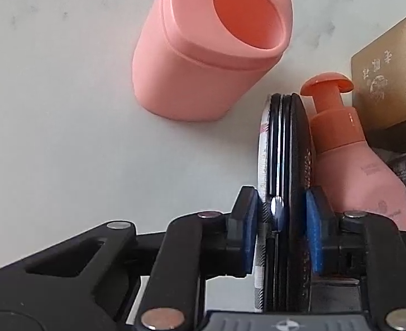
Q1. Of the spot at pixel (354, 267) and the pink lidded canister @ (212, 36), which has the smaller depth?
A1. The spot at pixel (354, 267)

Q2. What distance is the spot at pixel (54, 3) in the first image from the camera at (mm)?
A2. Approx. 199 millimeters

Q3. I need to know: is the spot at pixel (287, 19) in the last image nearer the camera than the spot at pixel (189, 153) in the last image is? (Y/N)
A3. Y

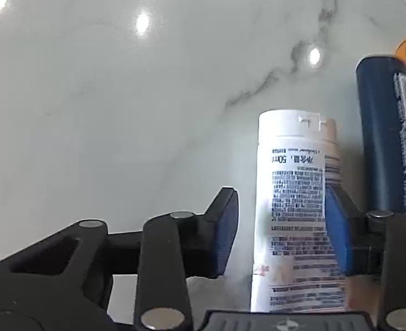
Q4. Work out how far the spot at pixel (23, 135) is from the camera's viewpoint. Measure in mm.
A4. Approx. 178 millimeters

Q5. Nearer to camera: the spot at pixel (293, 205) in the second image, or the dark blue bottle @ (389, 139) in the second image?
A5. The spot at pixel (293, 205) in the second image

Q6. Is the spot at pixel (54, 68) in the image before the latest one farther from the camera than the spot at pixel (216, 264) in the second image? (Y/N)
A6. Y

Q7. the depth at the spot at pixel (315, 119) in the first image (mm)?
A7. Approx. 204 millimeters

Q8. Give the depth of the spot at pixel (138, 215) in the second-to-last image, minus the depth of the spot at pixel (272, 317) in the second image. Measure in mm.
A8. 128 millimeters

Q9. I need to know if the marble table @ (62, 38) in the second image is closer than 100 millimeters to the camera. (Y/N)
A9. N

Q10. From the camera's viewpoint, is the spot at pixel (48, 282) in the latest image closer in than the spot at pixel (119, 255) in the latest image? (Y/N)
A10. Y

